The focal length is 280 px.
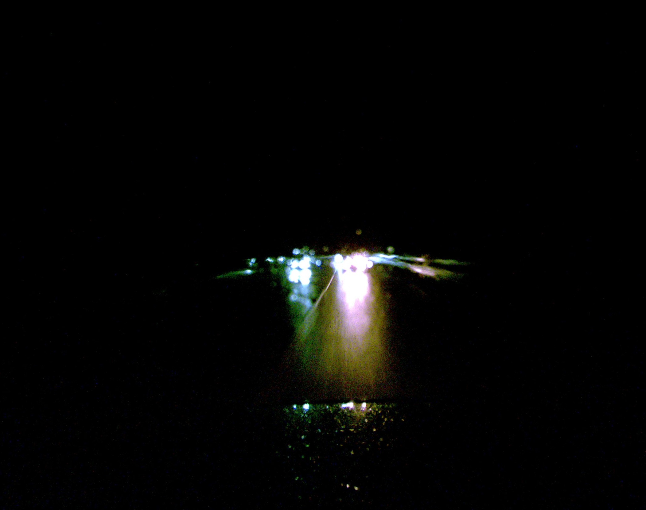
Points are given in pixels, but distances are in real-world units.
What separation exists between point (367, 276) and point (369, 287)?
6.37 m

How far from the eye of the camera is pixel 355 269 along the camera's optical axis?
2730cm

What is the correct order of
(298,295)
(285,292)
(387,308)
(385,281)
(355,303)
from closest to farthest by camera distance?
(387,308), (355,303), (298,295), (285,292), (385,281)

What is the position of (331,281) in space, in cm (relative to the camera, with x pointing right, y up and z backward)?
(50, -165, -1737)

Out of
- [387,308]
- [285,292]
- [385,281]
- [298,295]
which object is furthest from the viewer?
[385,281]

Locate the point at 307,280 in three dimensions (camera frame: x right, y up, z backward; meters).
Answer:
(-1.02, -1.76, -19.06)

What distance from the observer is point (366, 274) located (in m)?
21.6

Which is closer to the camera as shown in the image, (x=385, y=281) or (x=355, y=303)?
(x=355, y=303)

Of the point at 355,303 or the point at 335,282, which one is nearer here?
the point at 355,303

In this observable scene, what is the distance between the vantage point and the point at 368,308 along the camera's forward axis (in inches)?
342

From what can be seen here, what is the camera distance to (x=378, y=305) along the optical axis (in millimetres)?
9131

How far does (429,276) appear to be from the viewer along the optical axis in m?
12.7

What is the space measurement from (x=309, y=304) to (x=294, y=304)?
0.59 metres

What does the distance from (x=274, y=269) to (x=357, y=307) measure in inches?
1259

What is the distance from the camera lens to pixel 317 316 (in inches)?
310

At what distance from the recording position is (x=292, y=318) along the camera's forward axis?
25.7 feet

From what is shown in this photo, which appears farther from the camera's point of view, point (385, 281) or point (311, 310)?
point (385, 281)

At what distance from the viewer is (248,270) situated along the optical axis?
3078 cm

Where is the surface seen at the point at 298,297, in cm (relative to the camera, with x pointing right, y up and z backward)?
(-103, -179, -1176)

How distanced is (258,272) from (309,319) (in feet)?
90.4

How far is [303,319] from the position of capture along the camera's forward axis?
7.60m

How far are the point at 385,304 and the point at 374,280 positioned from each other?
8168 millimetres

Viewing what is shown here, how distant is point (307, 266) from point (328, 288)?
2387cm
